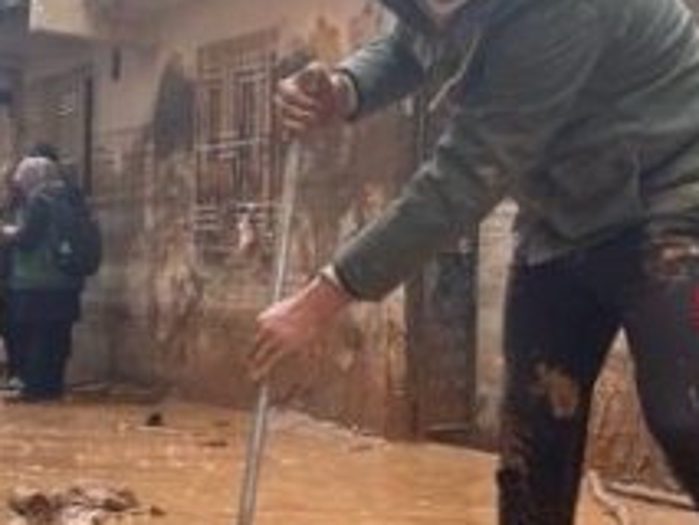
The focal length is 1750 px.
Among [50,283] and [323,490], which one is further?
[50,283]

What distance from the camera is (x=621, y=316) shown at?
9.61ft

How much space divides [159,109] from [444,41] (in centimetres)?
979

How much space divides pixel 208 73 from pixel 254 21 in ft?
2.68

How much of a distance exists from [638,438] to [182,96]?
240 inches

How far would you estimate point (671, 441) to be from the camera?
2817 mm

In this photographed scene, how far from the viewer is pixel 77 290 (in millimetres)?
11715

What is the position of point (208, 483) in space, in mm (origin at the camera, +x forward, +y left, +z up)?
(6972, 567, -890)

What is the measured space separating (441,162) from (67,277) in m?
9.03

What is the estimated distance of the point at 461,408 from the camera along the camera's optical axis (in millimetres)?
8610

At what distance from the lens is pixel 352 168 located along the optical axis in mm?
9551

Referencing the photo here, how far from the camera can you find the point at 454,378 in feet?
28.1

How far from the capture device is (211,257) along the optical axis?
11.5m

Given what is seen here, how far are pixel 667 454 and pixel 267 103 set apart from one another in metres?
8.16

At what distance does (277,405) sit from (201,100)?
2.49m

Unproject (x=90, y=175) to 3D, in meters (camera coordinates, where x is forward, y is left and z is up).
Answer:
(13.89, 2.05, 0.68)

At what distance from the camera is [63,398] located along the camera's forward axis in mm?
11849

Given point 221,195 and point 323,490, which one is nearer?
point 323,490

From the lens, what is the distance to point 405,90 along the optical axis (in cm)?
319

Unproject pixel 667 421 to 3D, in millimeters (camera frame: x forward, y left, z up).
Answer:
(2798, -512, -256)
